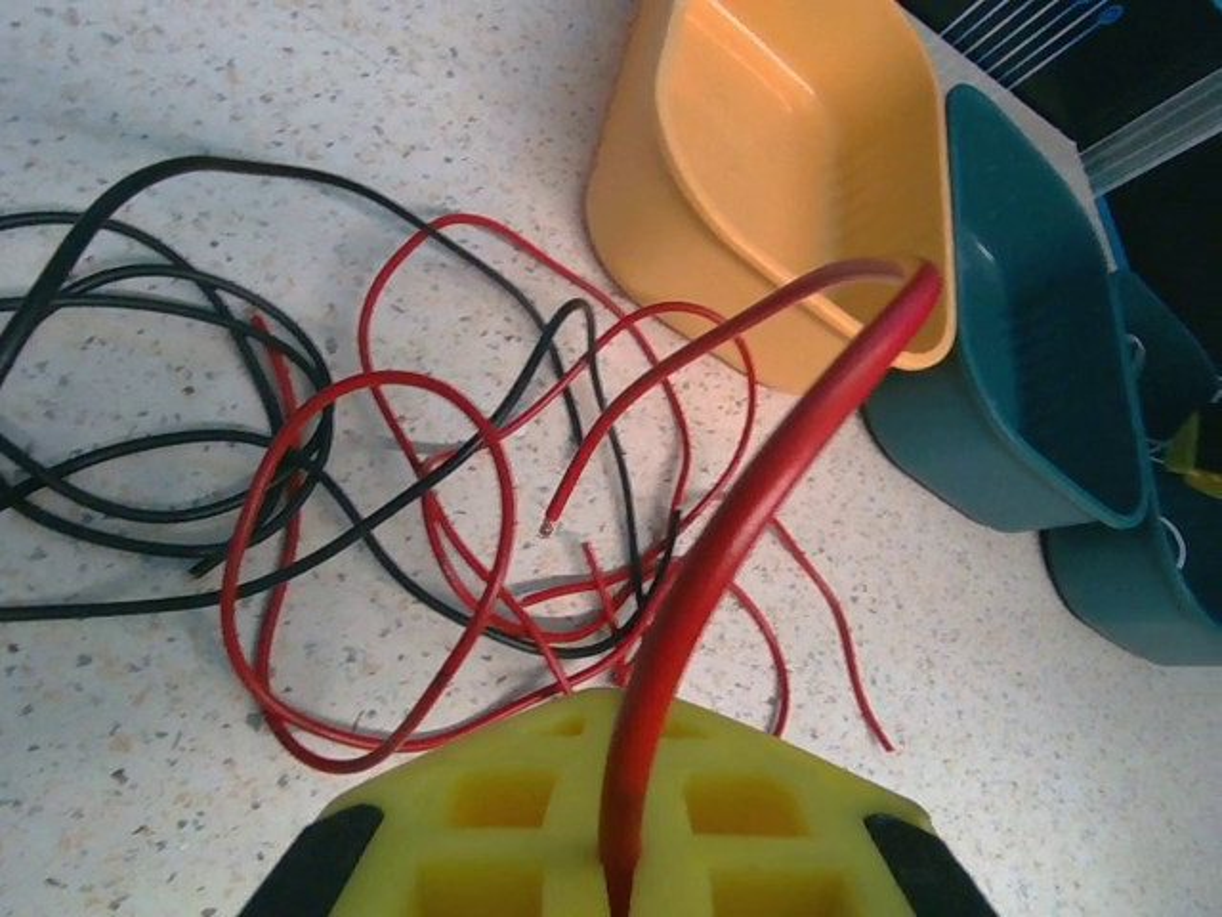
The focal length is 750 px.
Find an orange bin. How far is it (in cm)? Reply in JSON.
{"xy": [774, 144], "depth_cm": 39.6}
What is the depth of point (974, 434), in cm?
32.1
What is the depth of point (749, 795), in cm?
7.0
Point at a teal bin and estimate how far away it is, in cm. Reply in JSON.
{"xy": [1045, 333], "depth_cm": 46.6}
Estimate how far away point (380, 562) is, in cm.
19.6
